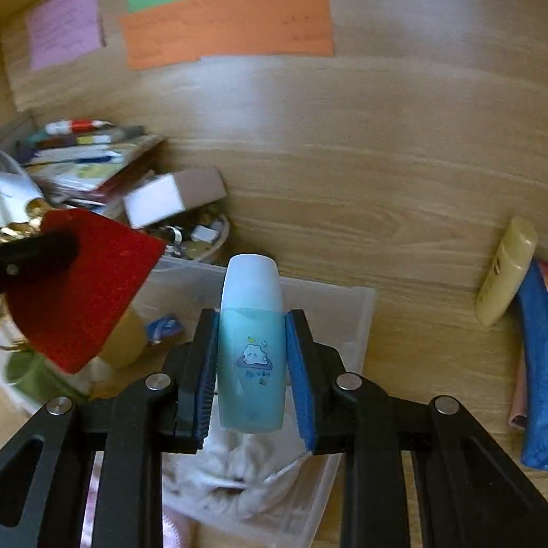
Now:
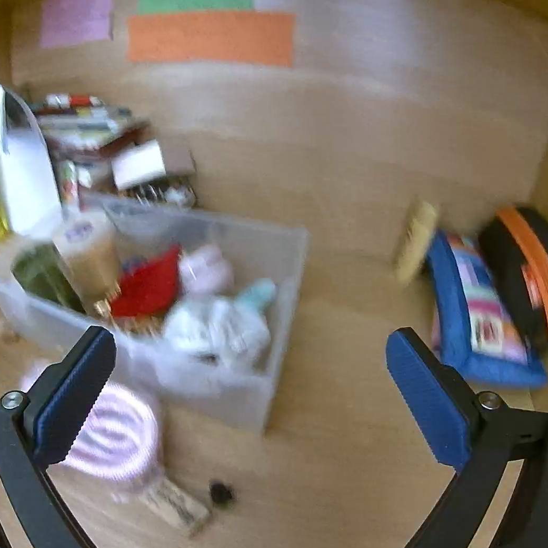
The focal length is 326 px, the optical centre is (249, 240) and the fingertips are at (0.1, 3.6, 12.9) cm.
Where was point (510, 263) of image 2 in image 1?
out of view
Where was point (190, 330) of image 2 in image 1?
[214, 464]
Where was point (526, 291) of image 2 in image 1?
out of view
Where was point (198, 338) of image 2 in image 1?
[224, 471]
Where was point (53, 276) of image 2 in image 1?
[53, 376]
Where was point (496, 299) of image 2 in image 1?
out of view
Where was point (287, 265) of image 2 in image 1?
[349, 327]
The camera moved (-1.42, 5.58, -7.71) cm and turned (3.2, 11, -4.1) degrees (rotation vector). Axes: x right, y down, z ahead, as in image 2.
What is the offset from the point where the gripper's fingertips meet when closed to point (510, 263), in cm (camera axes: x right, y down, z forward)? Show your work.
Same point in image 1: out of view, so can't triangulate
Estimated depth: about 22.3 cm
Right of the camera: about 23.6 cm
Down from the camera: about 2.1 cm
From the fingertips = (right, down, depth) - fingertips = (23.6, 2.1, 22.3) - (0.1, 3.6, 12.9) = (23.5, -1.5, 9.4) cm
Between the fingers? no
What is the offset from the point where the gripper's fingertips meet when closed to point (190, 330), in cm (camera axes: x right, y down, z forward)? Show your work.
Same point in image 1: (214, 464)
Lens distortion: too large to triangulate
Estimated depth: about 20.5 cm
Right of the camera: about -3.9 cm
Down from the camera: about 5.9 cm
From the fingertips = (right, down, depth) - fingertips = (-3.9, 5.9, 20.5) - (0.1, 3.6, 12.9) = (-4.0, 2.3, 7.6) cm
Between the fingers? no
